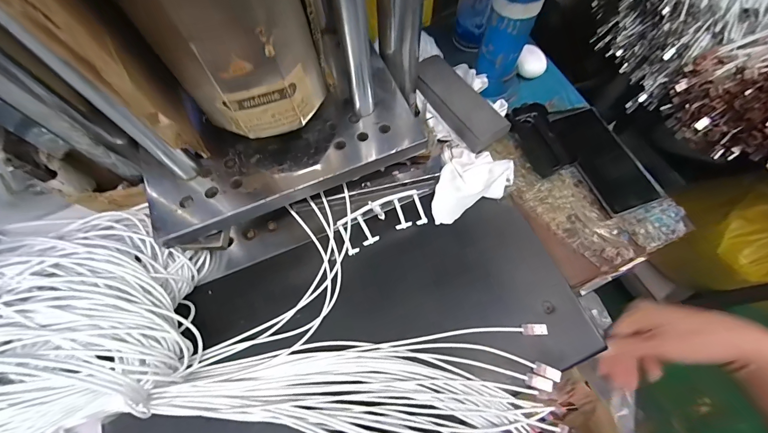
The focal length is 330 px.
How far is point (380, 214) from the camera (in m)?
0.431
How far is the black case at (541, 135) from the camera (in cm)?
47.6
